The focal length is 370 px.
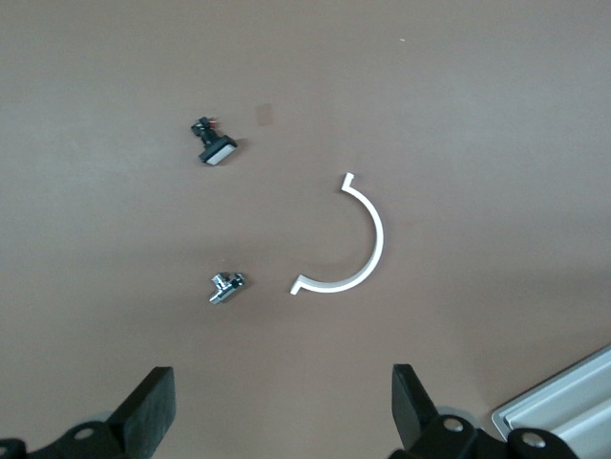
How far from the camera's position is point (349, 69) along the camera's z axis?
50.7 cm

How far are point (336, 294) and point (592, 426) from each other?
1.201 ft

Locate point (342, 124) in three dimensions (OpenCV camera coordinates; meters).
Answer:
(0.047, -0.153, 0.519)

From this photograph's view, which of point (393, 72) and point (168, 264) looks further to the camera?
point (168, 264)

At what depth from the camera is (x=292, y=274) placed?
21.92 inches

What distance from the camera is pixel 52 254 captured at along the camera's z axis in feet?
1.901

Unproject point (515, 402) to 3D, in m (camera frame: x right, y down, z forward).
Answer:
(0.315, 0.256, 0.559)

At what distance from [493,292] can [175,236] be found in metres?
0.481

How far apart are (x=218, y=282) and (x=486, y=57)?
0.488 m

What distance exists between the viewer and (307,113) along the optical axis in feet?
1.705

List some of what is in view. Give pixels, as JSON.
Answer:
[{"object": "ring", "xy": [380, 239]}]

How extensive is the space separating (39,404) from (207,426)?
11.47 inches

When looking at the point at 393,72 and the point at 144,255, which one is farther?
the point at 144,255

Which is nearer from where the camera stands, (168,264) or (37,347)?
(168,264)

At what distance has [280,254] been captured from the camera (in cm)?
55.3

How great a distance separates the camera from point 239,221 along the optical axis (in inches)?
21.65

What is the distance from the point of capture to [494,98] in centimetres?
49.9

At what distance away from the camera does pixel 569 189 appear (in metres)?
0.511
